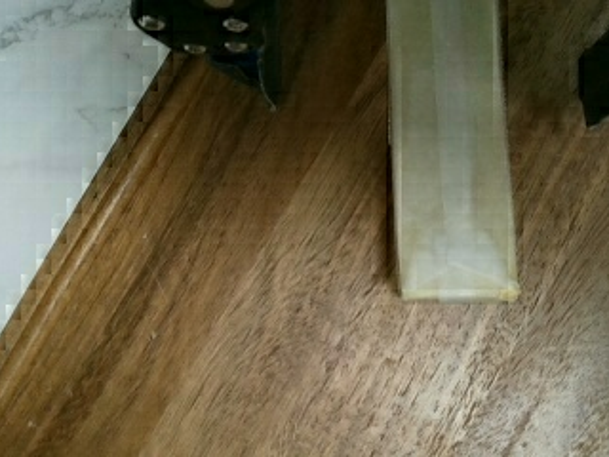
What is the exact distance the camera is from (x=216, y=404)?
20.1 centimetres

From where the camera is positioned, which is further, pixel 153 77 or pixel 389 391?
pixel 153 77

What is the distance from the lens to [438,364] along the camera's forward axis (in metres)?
0.193

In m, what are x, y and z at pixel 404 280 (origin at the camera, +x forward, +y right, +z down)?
(0.164, 0.028, 0.015)

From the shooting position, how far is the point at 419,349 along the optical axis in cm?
19.4

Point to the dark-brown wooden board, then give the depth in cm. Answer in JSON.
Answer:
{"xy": [261, 343], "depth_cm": 20.1}

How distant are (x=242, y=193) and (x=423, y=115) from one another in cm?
7.0

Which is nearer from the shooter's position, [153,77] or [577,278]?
[577,278]

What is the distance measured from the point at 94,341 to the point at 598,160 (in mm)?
182

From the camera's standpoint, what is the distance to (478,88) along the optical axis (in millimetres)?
168

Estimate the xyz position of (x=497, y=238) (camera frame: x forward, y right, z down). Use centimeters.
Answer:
(16.1, 5.3, 0.3)

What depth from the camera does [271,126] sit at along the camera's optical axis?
206mm

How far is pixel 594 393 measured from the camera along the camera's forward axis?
18.4 centimetres

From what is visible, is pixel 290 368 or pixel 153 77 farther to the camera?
pixel 153 77

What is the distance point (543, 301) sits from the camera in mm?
189

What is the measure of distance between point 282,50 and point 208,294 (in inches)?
3.53

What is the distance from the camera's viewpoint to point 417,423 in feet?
0.629

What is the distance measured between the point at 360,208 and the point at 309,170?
0.022 m

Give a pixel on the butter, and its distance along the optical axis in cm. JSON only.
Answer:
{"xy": [451, 162], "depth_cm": 16.6}
